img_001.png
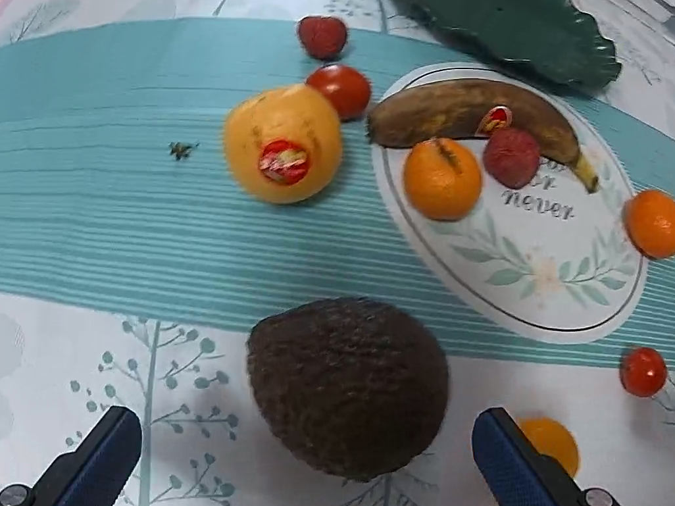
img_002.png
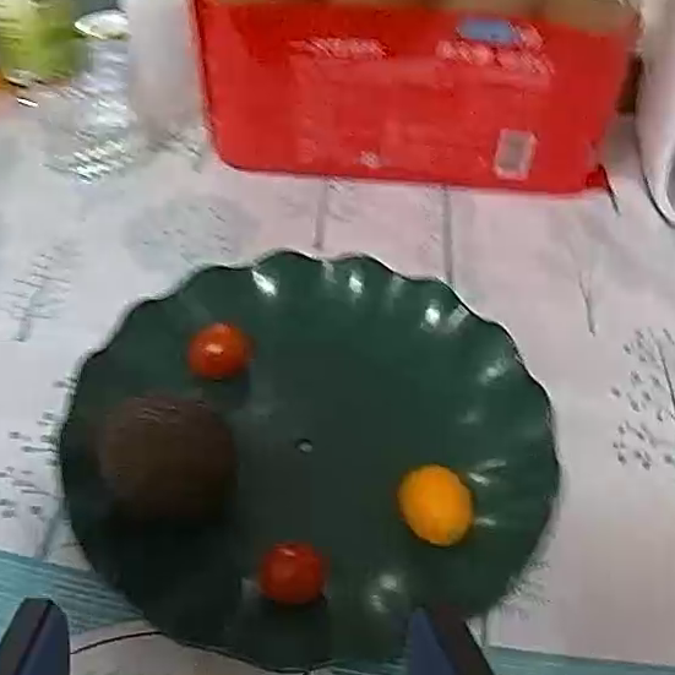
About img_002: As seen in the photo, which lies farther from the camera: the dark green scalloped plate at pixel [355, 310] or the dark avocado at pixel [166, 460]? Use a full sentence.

Checking the dark green scalloped plate at pixel [355, 310] against the dark avocado at pixel [166, 460], the farther from the camera turns out to be the dark green scalloped plate.

